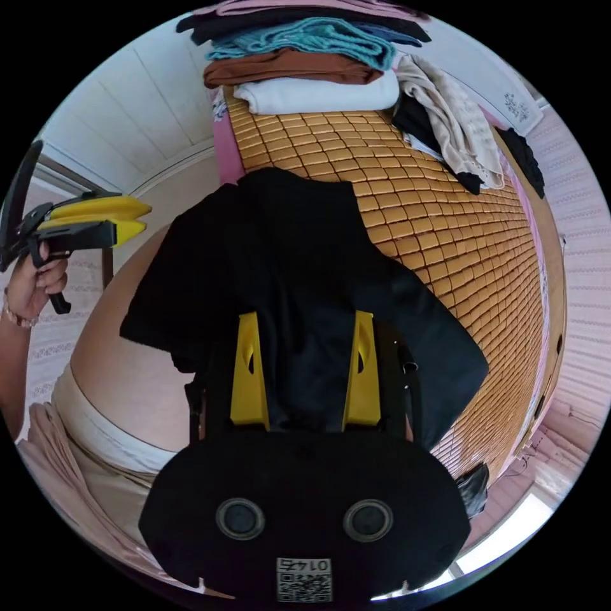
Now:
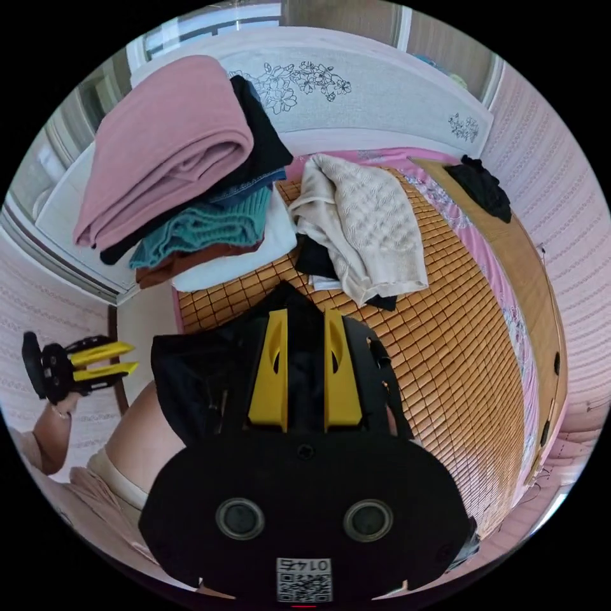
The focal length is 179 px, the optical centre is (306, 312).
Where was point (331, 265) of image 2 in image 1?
[431, 130]
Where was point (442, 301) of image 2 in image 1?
[504, 213]
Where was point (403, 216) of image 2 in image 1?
[483, 125]
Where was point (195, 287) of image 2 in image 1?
[269, 107]
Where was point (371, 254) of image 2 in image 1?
[470, 132]
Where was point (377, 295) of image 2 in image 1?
[469, 172]
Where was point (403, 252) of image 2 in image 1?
[487, 148]
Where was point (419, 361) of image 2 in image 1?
[497, 252]
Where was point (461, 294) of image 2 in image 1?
[515, 219]
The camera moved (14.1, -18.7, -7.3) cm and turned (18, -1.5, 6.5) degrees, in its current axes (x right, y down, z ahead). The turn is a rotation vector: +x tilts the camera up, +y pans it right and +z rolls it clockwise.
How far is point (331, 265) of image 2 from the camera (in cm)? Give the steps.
Same point in image 1: (431, 130)
Lens distortion: too large to triangulate
Depth by eye: about 32.0 cm
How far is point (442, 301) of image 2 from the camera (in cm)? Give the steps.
Same point in image 1: (504, 213)
Lens distortion: too large to triangulate
Depth by eye: about 35.5 cm
